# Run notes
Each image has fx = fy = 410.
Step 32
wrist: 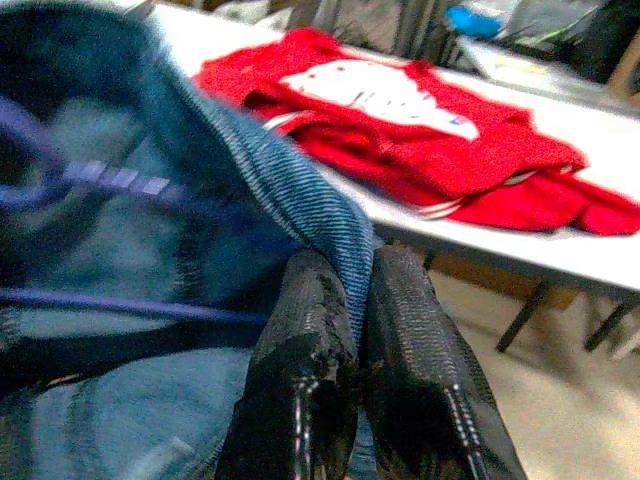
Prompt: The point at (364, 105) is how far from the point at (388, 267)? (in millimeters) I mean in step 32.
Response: Approximately 383 mm

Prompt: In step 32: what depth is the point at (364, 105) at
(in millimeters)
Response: Approximately 430 mm

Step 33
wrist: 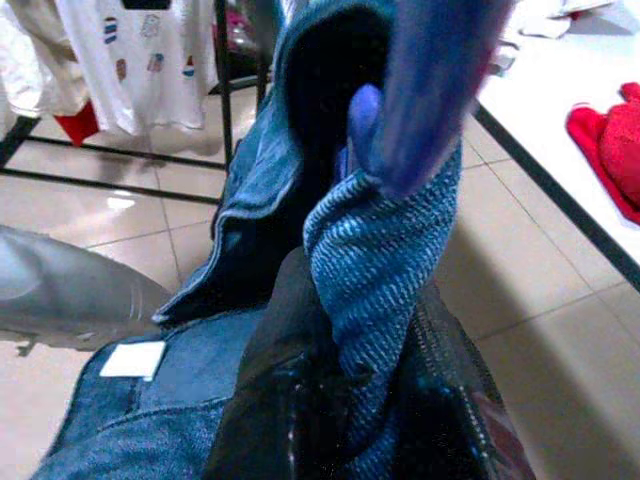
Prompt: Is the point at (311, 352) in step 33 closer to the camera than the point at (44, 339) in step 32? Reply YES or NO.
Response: YES

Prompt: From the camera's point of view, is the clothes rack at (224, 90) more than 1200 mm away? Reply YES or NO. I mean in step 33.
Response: NO

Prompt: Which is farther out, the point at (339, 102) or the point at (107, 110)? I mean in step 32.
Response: The point at (339, 102)

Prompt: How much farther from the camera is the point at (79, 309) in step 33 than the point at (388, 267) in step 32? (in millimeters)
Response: 292 mm

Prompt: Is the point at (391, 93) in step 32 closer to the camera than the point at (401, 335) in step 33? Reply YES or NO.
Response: NO

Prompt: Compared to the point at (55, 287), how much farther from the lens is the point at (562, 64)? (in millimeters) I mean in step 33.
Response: Approximately 109 mm

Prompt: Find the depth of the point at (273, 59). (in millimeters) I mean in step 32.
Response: Approximately 545 mm

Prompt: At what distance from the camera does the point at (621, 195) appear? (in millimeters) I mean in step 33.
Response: Approximately 326 mm

